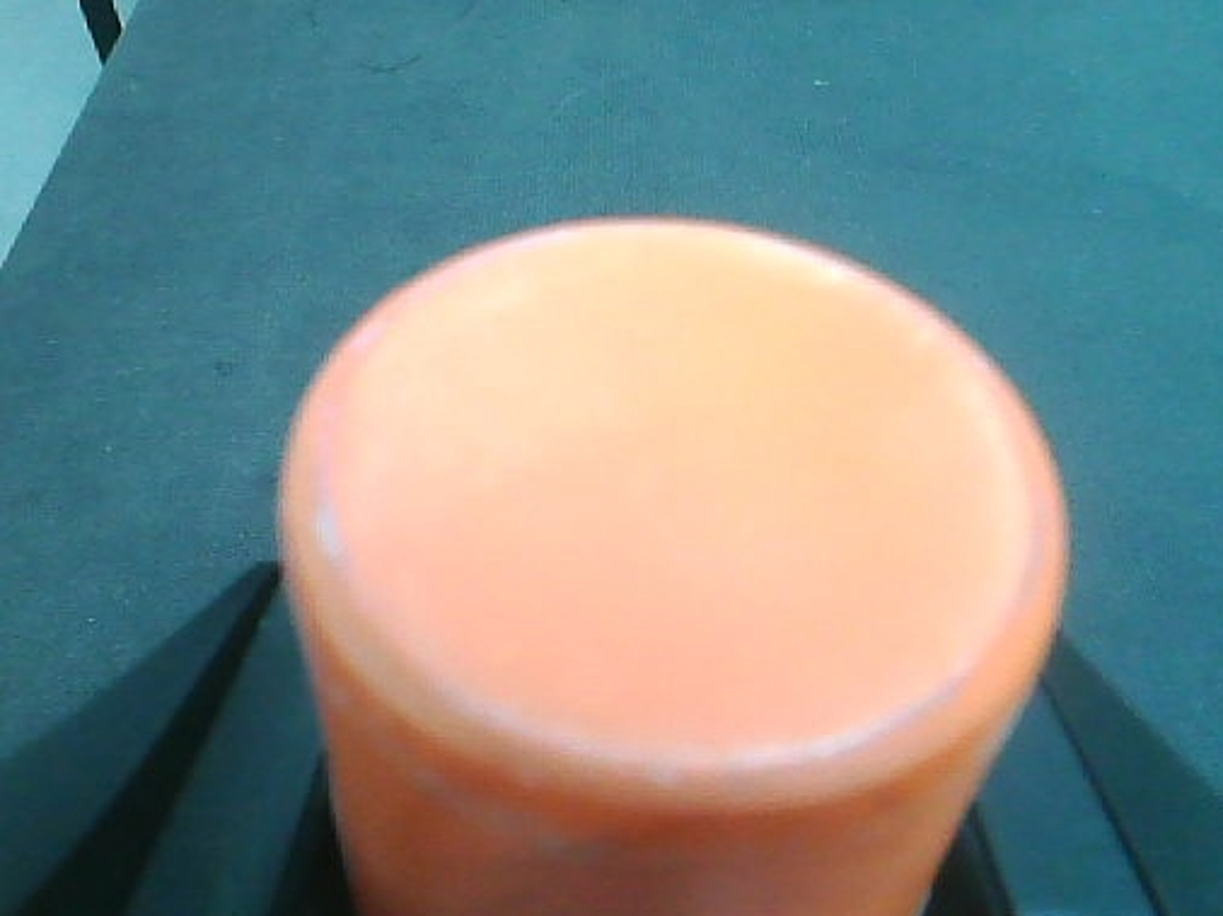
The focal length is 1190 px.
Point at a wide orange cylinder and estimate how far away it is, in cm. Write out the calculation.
Position in the image: (675, 494)
Opposite edges: (286, 572), (1067, 572)
Span in pixels = 1067 - 286 = 781 px
Physical span ≈ 4.9 cm
Depth = focal length × physical span / span in pixels = 1190 × 4.9 / 781 = 7.5 cm
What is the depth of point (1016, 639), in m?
0.07
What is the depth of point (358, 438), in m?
0.08
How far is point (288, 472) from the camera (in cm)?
8.0
